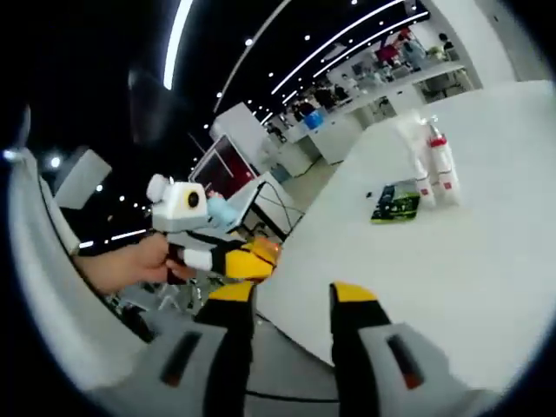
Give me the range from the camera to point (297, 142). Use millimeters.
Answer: Approximately 3881 mm.
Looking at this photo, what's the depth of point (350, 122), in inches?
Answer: Approximately 98.7 in.
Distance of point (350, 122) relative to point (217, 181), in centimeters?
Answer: Approximately 243.9 cm.
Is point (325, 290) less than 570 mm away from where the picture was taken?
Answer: Yep.
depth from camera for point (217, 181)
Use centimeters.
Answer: Approximately 74.5 cm.
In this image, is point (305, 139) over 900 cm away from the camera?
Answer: Nope.
